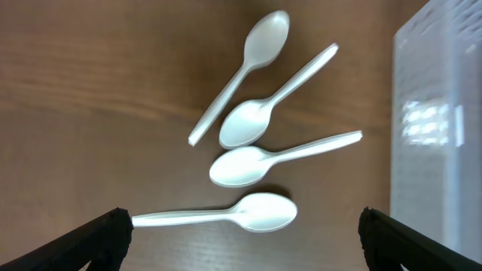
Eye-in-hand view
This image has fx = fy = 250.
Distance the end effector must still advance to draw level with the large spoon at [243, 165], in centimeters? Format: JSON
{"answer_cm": 14.2}
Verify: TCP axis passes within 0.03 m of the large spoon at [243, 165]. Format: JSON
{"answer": false}
